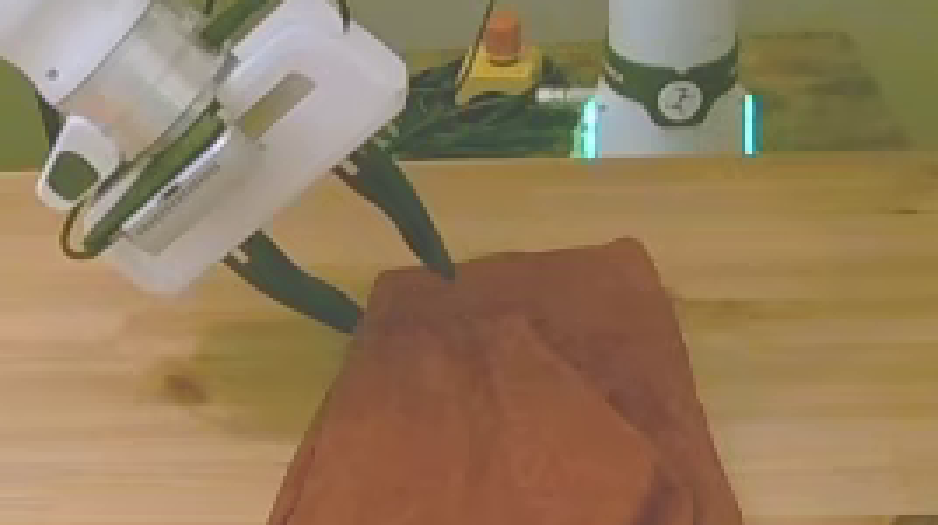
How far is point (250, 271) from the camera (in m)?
0.781
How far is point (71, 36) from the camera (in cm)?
66.6
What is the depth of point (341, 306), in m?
0.810
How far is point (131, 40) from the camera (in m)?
0.672
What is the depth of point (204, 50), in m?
0.695
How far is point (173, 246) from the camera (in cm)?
76.4
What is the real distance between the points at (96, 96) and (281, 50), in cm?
9.3
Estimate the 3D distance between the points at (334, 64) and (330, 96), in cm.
1.9
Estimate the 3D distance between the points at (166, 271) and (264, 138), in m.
0.110
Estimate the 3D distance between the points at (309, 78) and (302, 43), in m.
0.020
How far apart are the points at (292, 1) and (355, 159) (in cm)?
9.2
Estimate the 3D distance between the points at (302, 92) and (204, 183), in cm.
8.1
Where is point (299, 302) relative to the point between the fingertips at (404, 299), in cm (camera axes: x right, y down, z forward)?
-6.0, 0.2, -0.7
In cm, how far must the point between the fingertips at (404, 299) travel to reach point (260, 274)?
8.4
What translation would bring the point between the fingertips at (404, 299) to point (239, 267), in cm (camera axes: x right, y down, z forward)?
-9.2, -1.8, -2.0
